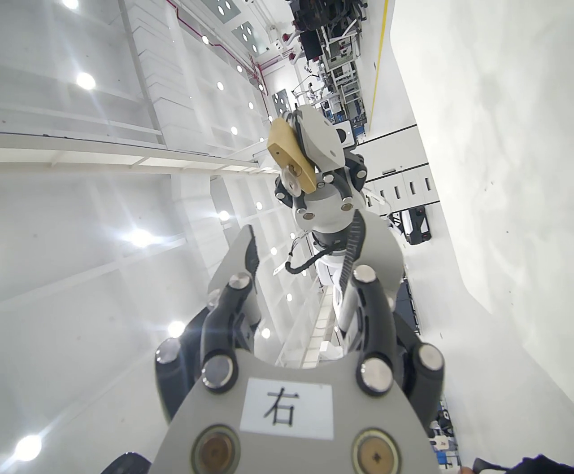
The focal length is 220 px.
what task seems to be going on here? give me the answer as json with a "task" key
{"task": "a robot gripper is holding a blocky object while the gripper nearest the camera is empty"}
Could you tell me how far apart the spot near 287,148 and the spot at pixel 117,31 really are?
6.57 metres
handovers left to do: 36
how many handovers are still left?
36 handovers left
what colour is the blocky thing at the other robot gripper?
it's a yellowish tan colour.
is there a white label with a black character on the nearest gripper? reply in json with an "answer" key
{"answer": "yes"}
